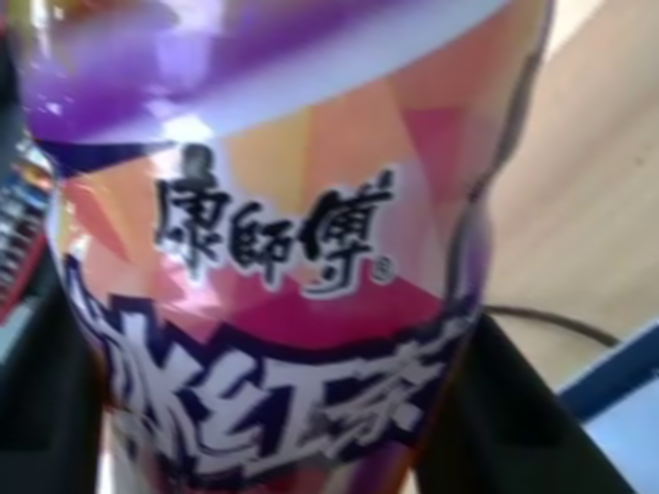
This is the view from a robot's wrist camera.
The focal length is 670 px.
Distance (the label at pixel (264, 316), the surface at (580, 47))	42.8 centimetres
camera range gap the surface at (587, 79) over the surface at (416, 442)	33.3 centimetres
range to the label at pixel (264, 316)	7.0 centimetres
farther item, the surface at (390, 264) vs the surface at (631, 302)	The surface at (631, 302)
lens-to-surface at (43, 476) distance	7.0 centimetres
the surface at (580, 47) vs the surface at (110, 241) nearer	The surface at (110, 241)
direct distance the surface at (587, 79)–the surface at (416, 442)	37.9 centimetres
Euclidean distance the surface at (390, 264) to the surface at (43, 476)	4.6 centimetres
